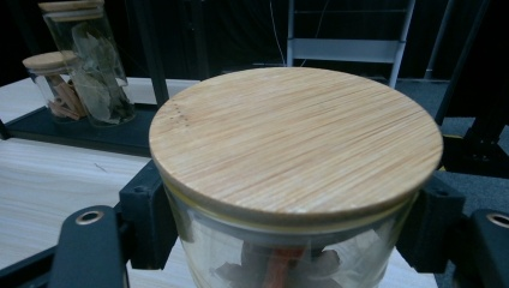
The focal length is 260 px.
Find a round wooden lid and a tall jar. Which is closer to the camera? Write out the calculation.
Round wooden lid: pixel (292, 147), depth ~ 6.2 cm
Tall jar: pixel (75, 18), depth ~ 29.4 cm
Depths: 6.2 < 29.4
Answer: round wooden lid
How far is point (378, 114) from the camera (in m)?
0.07
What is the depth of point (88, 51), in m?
0.32
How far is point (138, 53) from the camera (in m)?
1.71
